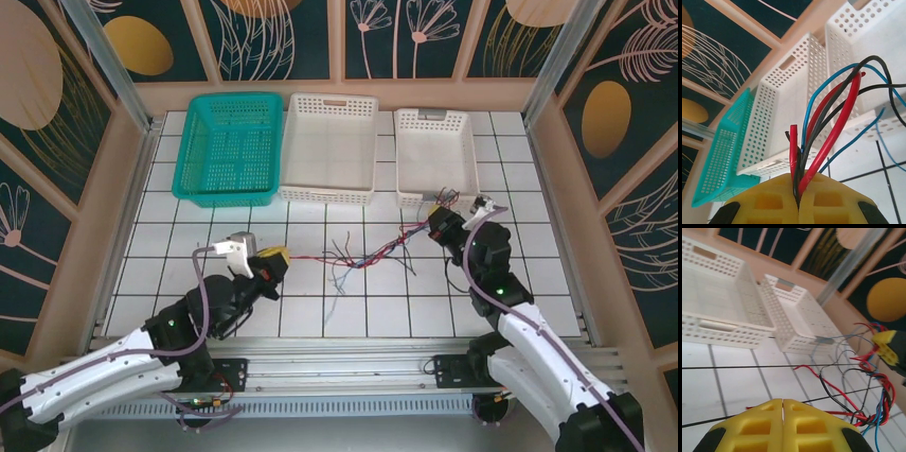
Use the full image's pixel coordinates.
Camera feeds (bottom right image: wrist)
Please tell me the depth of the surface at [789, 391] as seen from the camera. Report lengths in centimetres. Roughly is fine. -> It's 41 centimetres away.
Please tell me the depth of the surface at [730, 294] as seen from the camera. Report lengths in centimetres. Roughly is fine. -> It's 55 centimetres away.
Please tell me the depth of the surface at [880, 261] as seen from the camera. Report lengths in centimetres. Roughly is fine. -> It's 80 centimetres away.
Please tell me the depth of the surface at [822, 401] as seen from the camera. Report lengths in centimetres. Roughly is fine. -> It's 45 centimetres away.
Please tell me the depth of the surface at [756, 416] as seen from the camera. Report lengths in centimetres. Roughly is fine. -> It's 7 centimetres away.
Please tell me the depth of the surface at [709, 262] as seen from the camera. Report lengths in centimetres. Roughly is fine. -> It's 54 centimetres away.
